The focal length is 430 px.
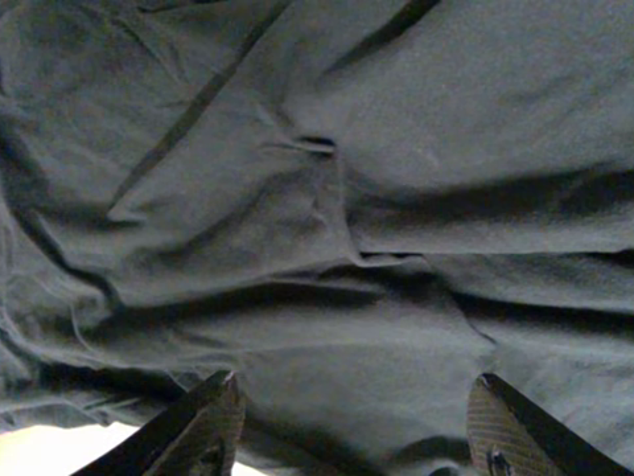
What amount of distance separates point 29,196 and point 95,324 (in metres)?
0.107

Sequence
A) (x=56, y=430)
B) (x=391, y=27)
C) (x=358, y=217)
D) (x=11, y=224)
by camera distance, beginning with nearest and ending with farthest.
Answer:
(x=391, y=27), (x=358, y=217), (x=11, y=224), (x=56, y=430)

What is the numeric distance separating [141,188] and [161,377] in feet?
0.468

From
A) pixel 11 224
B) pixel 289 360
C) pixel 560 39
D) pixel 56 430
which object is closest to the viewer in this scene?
pixel 560 39

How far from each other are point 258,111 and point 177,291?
13.8cm

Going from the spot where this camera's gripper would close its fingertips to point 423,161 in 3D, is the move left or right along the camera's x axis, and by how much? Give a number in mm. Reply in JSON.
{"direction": "right", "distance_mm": 47}

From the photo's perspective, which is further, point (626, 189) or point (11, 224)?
point (11, 224)

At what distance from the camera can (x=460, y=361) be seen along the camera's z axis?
0.768 ft

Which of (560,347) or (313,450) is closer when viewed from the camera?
(560,347)

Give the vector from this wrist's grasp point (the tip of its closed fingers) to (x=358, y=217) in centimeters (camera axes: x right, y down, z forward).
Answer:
(1.6, -4.6, 14.4)

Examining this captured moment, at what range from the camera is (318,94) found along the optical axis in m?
0.229

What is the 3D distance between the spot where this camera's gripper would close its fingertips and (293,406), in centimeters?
21.3

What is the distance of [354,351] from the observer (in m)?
0.261

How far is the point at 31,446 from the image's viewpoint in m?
0.424

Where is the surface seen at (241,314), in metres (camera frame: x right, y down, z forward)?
(-0.049, 0.050, 0.288)

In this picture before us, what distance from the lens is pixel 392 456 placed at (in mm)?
270

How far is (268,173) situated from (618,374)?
0.215 meters

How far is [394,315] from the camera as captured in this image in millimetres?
241

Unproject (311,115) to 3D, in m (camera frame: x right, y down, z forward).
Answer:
(-0.003, -0.066, 0.234)

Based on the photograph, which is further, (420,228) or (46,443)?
(46,443)

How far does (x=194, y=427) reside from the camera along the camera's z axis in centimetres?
7.2

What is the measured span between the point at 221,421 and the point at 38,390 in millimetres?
389

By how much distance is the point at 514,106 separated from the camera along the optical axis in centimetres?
19.4

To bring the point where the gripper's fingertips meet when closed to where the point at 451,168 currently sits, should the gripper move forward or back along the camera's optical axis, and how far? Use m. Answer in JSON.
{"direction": "forward", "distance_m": 0.118}

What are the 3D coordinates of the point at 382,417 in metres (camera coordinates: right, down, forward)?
(0.041, 0.112, 0.266)

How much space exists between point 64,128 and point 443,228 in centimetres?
26.0

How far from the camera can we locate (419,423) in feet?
0.838
